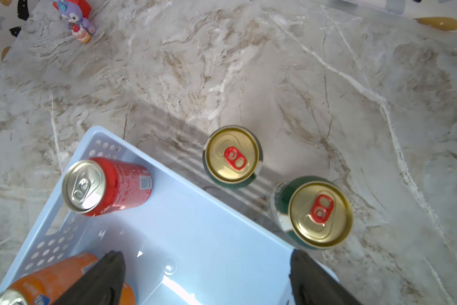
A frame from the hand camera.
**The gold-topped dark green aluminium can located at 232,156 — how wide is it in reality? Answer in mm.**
60 mm.

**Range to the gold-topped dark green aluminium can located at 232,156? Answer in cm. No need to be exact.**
20 cm.

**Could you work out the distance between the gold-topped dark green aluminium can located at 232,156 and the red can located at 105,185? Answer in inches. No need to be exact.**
6 in.

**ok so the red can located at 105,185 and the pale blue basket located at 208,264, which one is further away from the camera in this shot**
The pale blue basket.

